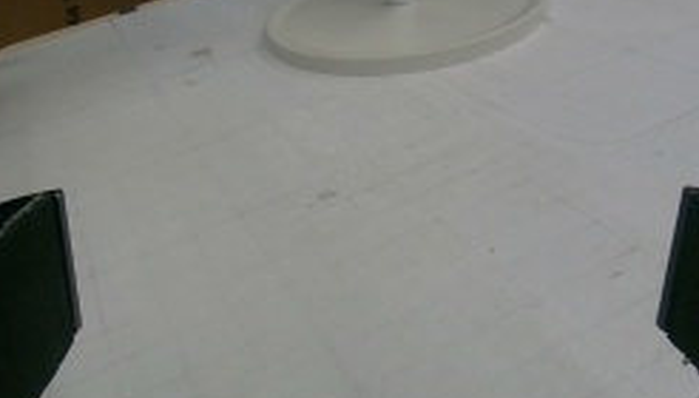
In this image, the depth of pixel (140, 95) is roughly 16.7 in.
Ranking pixel (487, 322) and pixel (120, 297) by depth, the farther comes out as pixel (120, 297).
The z-distance from the camera to pixel (203, 379) is 8.3 in.
Checking pixel (194, 220) against pixel (331, 353), the farther from the camera turns out to be pixel (194, 220).
Pixel (404, 322) sits 8.7 in from the camera.
Straight-line distance, pixel (487, 322) to pixel (203, 379): 3.9 in.
Pixel (194, 220) and pixel (404, 322) are 4.8 in apart.
